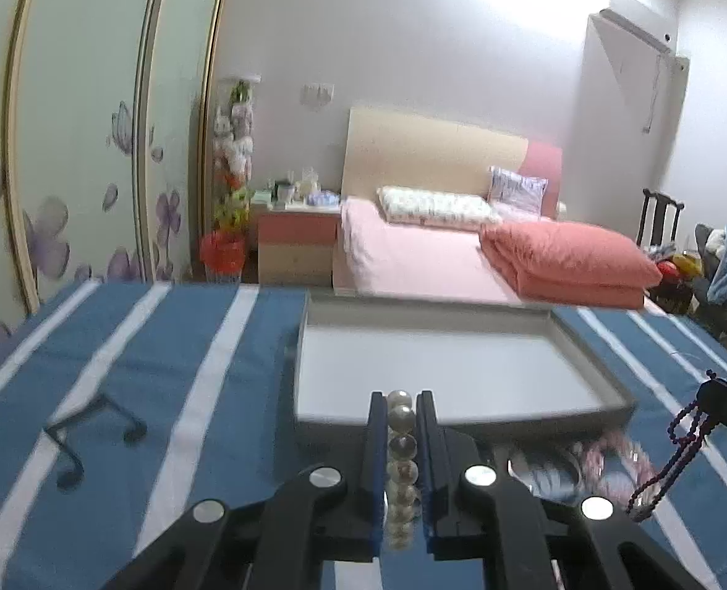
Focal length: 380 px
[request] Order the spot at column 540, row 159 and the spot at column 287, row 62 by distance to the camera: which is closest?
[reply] the spot at column 287, row 62
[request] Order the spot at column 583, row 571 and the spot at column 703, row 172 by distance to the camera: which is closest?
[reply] the spot at column 583, row 571
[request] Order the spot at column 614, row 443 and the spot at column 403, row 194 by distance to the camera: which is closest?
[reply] the spot at column 614, row 443
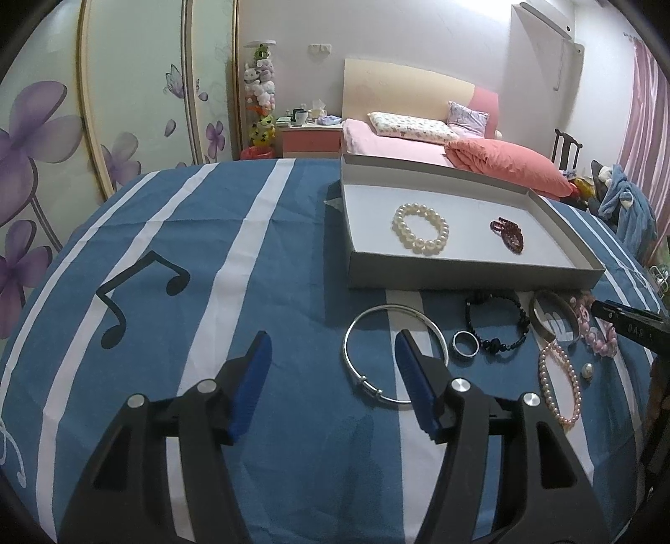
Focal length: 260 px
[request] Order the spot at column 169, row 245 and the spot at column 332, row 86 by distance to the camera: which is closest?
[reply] the spot at column 169, row 245
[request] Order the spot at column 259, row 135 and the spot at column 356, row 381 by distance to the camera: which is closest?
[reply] the spot at column 356, row 381
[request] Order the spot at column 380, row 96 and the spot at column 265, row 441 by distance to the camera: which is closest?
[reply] the spot at column 265, row 441
